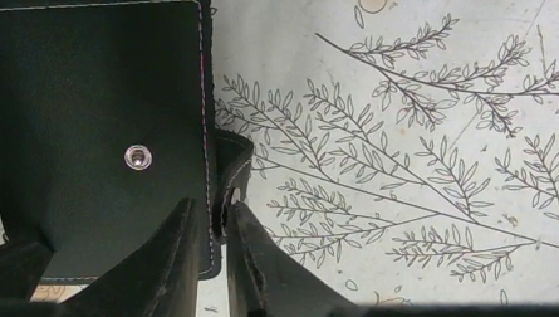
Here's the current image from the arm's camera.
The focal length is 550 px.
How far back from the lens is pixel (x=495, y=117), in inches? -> 7.6 inches
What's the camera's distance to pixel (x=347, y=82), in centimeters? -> 18.3 centimeters
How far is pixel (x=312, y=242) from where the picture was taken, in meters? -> 0.210 meters
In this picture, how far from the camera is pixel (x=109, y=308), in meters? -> 0.075 meters
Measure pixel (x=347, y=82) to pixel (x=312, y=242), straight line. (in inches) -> 2.5 inches
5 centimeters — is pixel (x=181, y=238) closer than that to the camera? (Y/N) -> N
